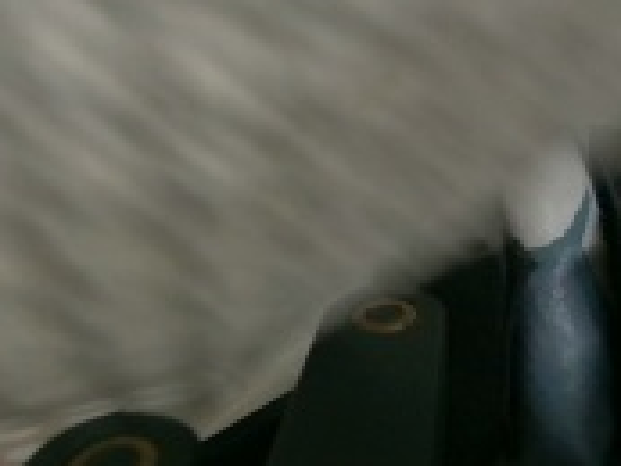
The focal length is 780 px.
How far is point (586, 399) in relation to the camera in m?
0.082

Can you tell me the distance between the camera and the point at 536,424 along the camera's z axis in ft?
0.274

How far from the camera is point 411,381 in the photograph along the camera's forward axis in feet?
0.217

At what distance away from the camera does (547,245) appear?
8.6 centimetres

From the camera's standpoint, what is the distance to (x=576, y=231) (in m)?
0.085

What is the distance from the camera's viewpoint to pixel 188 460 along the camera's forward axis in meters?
0.063

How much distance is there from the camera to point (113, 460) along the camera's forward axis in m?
0.064

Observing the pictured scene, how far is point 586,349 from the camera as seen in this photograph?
0.270 feet
